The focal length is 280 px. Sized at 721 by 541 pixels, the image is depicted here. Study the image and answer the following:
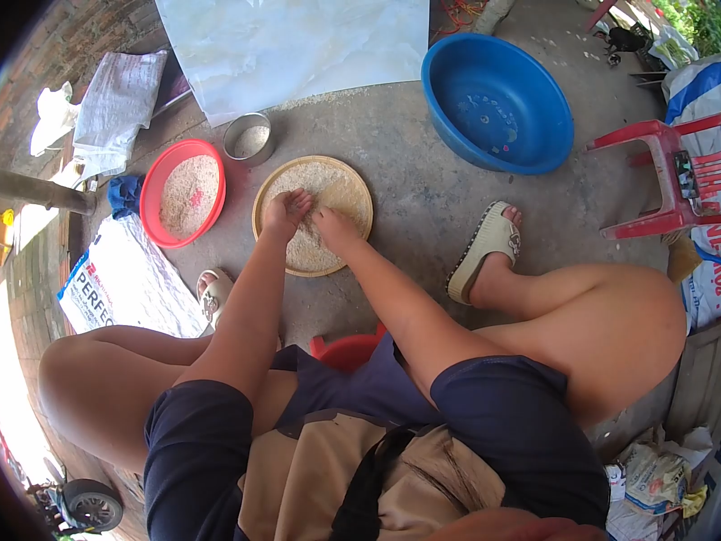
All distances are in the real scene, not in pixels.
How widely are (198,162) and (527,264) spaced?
893 mm

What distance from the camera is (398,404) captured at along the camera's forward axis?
317 millimetres

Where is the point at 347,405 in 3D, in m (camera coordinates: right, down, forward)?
(-0.020, 0.180, 0.343)

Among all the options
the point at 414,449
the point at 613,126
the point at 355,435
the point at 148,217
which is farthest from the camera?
the point at 613,126

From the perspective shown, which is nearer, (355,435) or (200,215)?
(355,435)

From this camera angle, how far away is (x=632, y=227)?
49.6 cm

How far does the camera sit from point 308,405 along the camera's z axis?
32.5 cm

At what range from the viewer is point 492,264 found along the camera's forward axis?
51.8 cm

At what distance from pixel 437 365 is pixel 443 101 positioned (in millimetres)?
632

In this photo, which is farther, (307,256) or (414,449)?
(307,256)

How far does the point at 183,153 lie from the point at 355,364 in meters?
0.650

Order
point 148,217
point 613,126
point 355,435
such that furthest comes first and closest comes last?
point 613,126 → point 148,217 → point 355,435

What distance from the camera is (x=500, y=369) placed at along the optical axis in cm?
20.5

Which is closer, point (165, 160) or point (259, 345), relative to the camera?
point (259, 345)

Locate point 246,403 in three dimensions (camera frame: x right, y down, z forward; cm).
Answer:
(-11.4, 13.0, 23.4)

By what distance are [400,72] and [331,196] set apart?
1.225ft

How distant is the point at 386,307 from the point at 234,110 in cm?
63.5

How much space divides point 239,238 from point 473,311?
575 mm

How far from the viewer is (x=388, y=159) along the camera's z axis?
61.3cm

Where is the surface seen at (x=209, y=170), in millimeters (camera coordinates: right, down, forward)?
(-379, -244, 584)

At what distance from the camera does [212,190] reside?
59.6 cm

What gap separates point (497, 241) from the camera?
52.0cm

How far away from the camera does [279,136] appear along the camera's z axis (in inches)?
24.08
